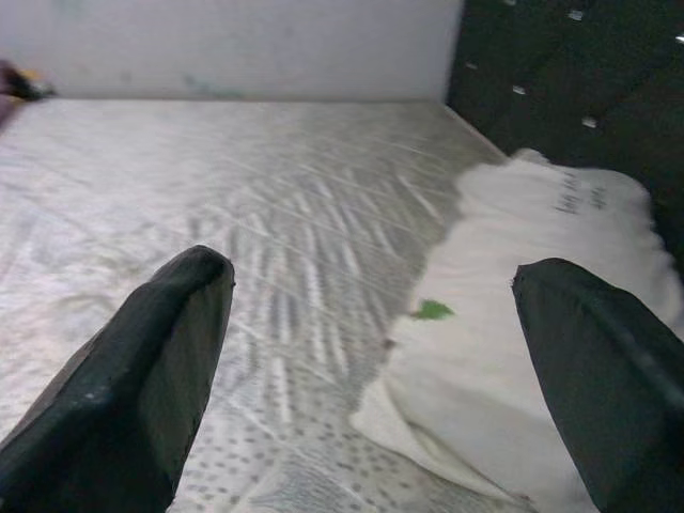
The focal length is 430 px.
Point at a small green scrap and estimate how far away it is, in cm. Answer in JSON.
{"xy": [432, 310], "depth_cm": 50.1}
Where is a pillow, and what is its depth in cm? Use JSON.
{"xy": [534, 322], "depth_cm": 9.7}
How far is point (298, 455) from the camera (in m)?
0.462
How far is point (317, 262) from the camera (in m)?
0.732
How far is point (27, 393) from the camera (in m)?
0.500
